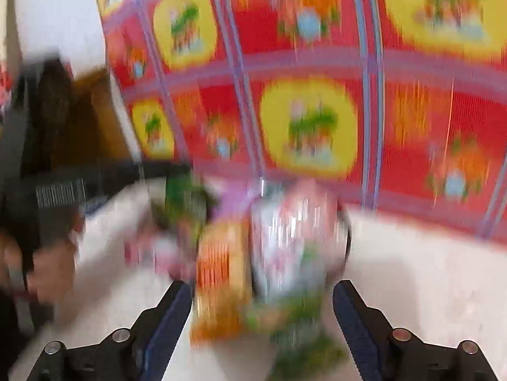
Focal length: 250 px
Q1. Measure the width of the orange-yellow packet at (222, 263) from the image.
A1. 3.8 cm

